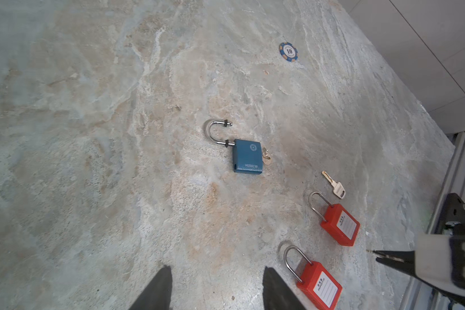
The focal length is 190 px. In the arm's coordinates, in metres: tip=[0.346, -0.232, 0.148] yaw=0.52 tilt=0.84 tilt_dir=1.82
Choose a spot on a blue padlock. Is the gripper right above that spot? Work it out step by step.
Blue padlock: at (246, 150)
Going straight down, the gripper lands at: (179, 255)
Offset right in the image ≈ 0.082 m
Offset up in the image ≈ 0.125 m
Image right, in the arm's axes = (cos(yaw), sin(yaw)) = (cos(0.52), sin(0.52)) = (0.868, 0.497)
Image up, in the arm's axes = (-sin(yaw), cos(yaw)) = (-0.497, 0.868)
Move = offset right × image right + offset up × image up = 0.082 × (0.868, 0.497) + 0.125 × (-0.497, 0.868) = (0.009, 0.149) m
Goal = tip + move = (0.346, -0.232) + (0.009, 0.149) = (0.355, -0.083) m
Length of the move = √(0.009² + 0.149²) = 0.149 m
Lined up (within 0.02 m)? 0.149 ≥ 0.02, so no
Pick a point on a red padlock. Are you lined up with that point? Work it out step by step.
Red padlock: at (339, 223)
Going straight down, the gripper lands at: (179, 255)
Offset right in the image ≈ 0.226 m
Offset up in the image ≈ 0.036 m
Image right, in the arm's axes = (cos(yaw), sin(yaw)) = (cos(0.52), sin(0.52)) = (0.868, 0.497)
Image up, in the arm's axes = (-sin(yaw), cos(yaw)) = (-0.497, 0.868)
Move = offset right × image right + offset up × image up = 0.226 × (0.868, 0.497) + 0.036 × (-0.497, 0.868) = (0.178, 0.144) m
Goal = tip + move = (0.346, -0.232) + (0.178, 0.144) = (0.524, -0.088) m
Length of the move = √(0.178² + 0.144²) = 0.229 m
Lined up (within 0.02 m)? 0.229 ≥ 0.02, so no
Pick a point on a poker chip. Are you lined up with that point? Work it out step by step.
Poker chip: at (288, 51)
Going straight down, the gripper lands at: (179, 255)
Offset right in the image ≈ 0.184 m
Offset up in the image ≈ 0.334 m
Image right, in the arm's axes = (cos(yaw), sin(yaw)) = (cos(0.52), sin(0.52)) = (0.868, 0.497)
Image up, in the arm's axes = (-sin(yaw), cos(yaw)) = (-0.497, 0.868)
Move = offset right × image right + offset up × image up = 0.184 × (0.868, 0.497) + 0.334 × (-0.497, 0.868) = (-0.006, 0.381) m
Goal = tip + move = (0.346, -0.232) + (-0.006, 0.381) = (0.340, 0.149) m
Length of the move = √((-0.006)² + 0.381²) = 0.381 m
Lined up (within 0.02 m)? 0.381 ≥ 0.02, so no
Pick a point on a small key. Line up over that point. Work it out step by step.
Small key: at (339, 191)
Going straight down, the gripper lands at: (179, 255)
Offset right in the image ≈ 0.257 m
Offset up in the image ≈ 0.085 m
Image right, in the arm's axes = (cos(yaw), sin(yaw)) = (cos(0.52), sin(0.52)) = (0.868, 0.497)
Image up, in the arm's axes = (-sin(yaw), cos(yaw)) = (-0.497, 0.868)
Move = offset right × image right + offset up × image up = 0.257 × (0.868, 0.497) + 0.085 × (-0.497, 0.868) = (0.181, 0.202) m
Goal = tip + move = (0.346, -0.232) + (0.181, 0.202) = (0.527, -0.030) m
Length of the move = √(0.181² + 0.202²) = 0.271 m
Lined up before the move (within 0.02 m)? 0.271 ≥ 0.02, so no
